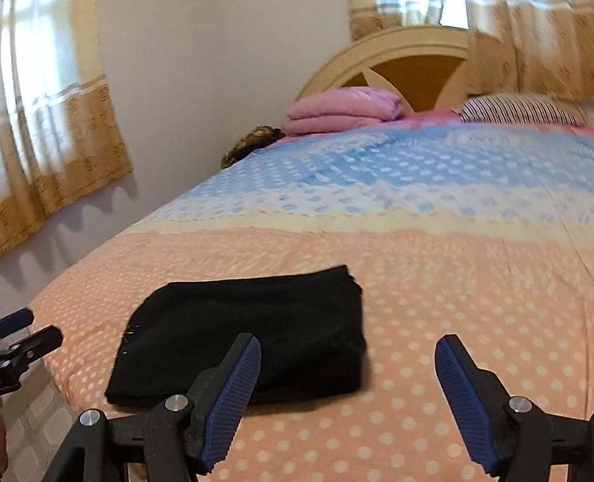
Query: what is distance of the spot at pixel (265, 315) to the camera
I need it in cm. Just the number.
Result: 28.2
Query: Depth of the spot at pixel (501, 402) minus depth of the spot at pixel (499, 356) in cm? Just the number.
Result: -14.2
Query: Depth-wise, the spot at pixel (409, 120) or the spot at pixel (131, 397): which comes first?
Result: spot at pixel (131, 397)
